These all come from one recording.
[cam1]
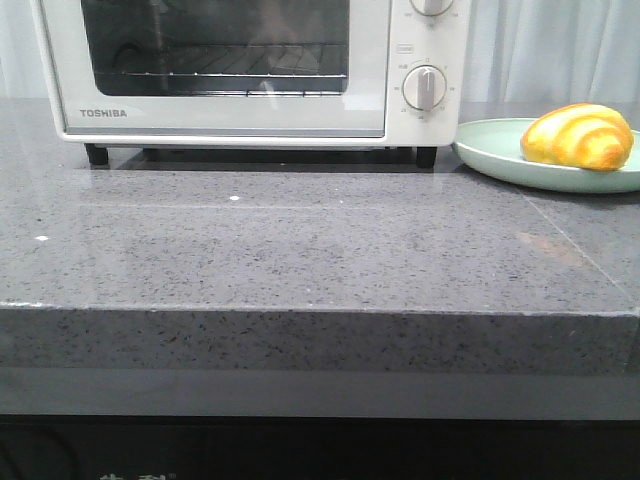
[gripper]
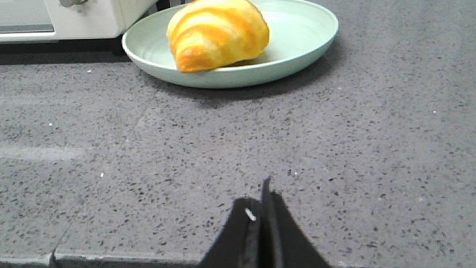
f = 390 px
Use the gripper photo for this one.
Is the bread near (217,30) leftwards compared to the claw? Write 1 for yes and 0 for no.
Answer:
1
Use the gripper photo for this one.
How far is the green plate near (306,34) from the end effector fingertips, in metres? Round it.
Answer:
0.30 m
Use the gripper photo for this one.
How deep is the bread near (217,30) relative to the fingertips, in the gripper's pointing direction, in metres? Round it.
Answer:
0.19 m
